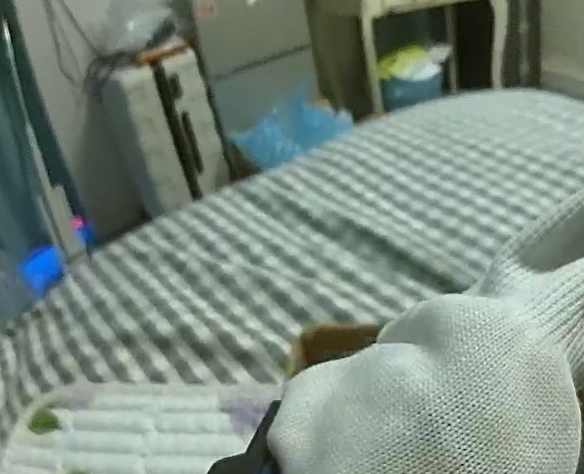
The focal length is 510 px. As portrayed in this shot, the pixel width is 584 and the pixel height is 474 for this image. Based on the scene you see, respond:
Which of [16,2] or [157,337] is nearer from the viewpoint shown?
[157,337]

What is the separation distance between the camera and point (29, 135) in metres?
1.668

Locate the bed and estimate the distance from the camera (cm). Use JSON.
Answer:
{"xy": [269, 242], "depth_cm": 42.2}

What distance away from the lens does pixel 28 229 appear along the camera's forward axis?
72.40 inches

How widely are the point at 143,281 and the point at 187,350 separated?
0.303 feet

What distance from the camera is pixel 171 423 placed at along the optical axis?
282 millimetres

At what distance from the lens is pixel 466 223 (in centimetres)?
39.6

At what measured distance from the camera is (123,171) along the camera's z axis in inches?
75.27

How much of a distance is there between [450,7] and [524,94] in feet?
5.987

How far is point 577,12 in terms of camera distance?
198.9 cm

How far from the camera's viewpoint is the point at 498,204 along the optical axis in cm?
40.6

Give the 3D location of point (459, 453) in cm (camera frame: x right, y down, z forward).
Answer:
(2.5, 3.4, 7.2)

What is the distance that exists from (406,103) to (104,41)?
45.96 inches

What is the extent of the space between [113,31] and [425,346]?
1722mm

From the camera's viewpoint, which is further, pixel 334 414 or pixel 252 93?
pixel 252 93

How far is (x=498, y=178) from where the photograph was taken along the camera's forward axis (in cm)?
43.3

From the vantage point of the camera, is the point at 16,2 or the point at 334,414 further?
the point at 16,2

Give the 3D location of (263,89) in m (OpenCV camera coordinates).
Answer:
(-0.110, -0.493, 1.685)
